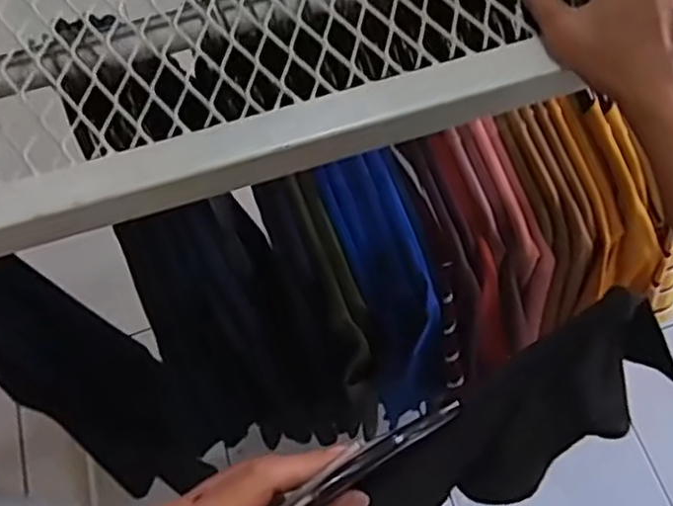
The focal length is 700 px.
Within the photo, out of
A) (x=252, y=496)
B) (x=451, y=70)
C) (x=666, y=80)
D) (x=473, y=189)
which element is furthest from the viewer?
(x=473, y=189)

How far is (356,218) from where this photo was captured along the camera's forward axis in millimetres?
672

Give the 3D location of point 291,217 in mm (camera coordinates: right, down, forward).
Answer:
(-40, -35, 675)

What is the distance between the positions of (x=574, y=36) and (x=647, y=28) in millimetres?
47

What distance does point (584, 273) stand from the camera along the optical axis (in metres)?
0.720

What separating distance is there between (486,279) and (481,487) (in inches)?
16.05

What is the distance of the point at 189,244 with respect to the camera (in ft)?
2.177

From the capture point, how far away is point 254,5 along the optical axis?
534 millimetres

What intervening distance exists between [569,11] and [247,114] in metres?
0.228

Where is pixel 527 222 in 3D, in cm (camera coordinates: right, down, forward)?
(19.1, -3.1, 67.3)

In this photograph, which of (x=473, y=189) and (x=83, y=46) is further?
(x=473, y=189)

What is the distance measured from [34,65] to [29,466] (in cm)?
125.4

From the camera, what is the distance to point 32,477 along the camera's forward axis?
155.3 cm

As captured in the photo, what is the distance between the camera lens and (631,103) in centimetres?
41.9

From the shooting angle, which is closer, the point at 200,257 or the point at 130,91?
the point at 130,91

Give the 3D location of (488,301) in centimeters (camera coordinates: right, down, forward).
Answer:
(16.6, 5.2, 73.9)

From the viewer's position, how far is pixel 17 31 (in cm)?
55.0

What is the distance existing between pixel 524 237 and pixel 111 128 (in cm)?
39.3

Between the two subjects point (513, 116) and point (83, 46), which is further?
point (513, 116)

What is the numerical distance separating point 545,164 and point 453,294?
0.519 feet

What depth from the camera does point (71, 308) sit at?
1092 mm

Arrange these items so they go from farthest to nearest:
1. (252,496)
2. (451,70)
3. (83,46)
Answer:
1. (83,46)
2. (451,70)
3. (252,496)

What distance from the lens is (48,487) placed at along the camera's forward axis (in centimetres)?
155.0
